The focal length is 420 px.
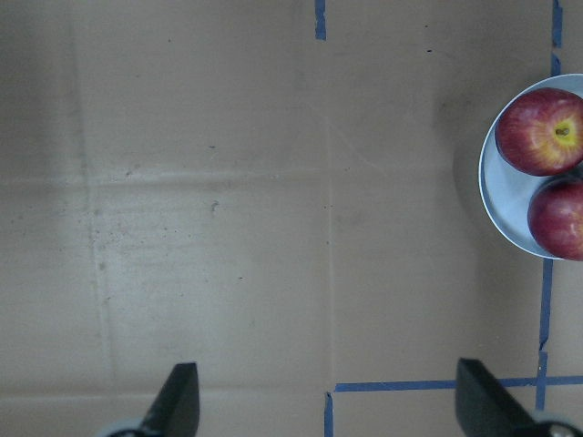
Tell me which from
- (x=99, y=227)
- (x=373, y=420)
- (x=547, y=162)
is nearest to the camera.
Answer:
(x=547, y=162)

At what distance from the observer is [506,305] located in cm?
45.8

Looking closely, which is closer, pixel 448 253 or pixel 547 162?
pixel 547 162

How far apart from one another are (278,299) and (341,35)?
281mm

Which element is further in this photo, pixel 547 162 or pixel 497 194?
pixel 497 194

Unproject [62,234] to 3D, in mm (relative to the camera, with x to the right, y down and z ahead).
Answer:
(-245, 15, 449)

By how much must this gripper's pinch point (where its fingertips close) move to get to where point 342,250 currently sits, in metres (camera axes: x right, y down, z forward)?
(0.041, -0.025, 0.290)

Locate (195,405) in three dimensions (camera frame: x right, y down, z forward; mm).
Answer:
(-33, 63, 144)

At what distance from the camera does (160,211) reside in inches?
17.53

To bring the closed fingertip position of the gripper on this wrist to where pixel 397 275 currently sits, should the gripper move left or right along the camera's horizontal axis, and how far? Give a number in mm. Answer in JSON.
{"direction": "right", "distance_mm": 100}

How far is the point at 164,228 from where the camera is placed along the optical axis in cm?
44.8

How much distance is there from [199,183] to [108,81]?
13.6cm

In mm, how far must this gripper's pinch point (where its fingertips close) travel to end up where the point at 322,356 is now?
320

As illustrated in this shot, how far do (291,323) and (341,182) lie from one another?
0.162 metres

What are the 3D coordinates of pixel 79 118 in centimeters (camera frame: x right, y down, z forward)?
(-21.8, -10.4, 43.3)

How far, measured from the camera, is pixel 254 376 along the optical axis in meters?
0.470

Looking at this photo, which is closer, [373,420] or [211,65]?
[211,65]

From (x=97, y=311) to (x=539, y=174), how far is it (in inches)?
18.39

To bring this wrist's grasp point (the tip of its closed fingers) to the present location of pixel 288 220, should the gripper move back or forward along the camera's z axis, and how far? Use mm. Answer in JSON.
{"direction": "forward", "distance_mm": 286}

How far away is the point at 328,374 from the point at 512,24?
411 mm

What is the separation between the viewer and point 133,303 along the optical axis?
45.8 cm

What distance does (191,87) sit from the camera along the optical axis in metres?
0.428

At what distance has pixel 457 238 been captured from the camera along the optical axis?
448mm

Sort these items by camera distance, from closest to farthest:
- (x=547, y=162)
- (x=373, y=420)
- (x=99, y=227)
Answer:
1. (x=547, y=162)
2. (x=99, y=227)
3. (x=373, y=420)

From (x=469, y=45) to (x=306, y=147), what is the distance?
192mm

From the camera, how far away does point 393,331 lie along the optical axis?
1.517ft

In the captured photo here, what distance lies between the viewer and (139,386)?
471 millimetres
